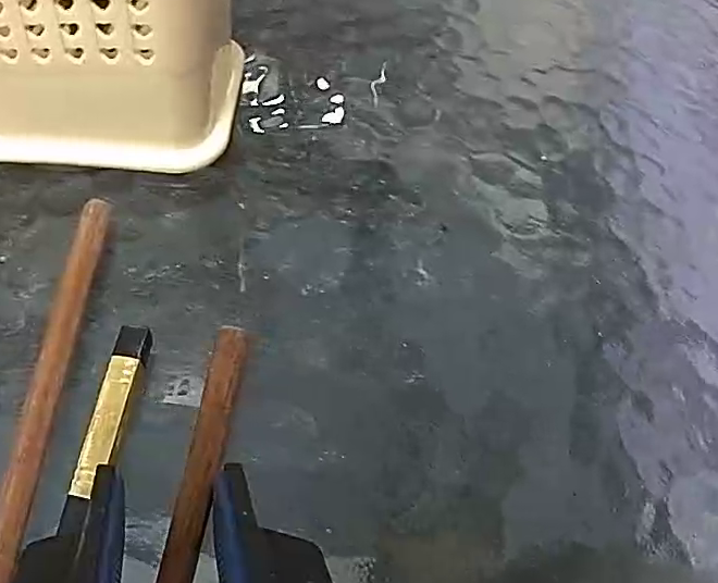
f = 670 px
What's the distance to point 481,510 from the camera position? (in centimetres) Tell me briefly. The depth at point 481,510 is 13.6 cm.
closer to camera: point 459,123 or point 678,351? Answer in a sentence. Between point 459,123 and point 678,351, the one that comes first in depth is point 678,351.
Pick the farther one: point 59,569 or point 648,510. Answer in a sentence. Of point 59,569 and point 648,510, the more distant from the viewpoint is point 648,510.
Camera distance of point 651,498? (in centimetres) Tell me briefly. Point 651,498 is at a depth of 14.4 cm.
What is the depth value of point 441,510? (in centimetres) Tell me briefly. The distance between the lens and point 441,510 is 13.5 cm.
